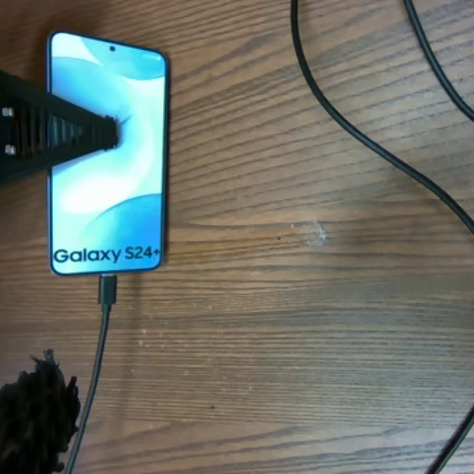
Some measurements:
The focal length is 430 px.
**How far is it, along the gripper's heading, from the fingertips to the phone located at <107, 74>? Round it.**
0.24 m.

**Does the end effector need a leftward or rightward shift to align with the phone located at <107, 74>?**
Left.

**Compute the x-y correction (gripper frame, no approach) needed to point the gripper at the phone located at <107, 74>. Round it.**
Left: 0.13 m, up: 0.05 m.

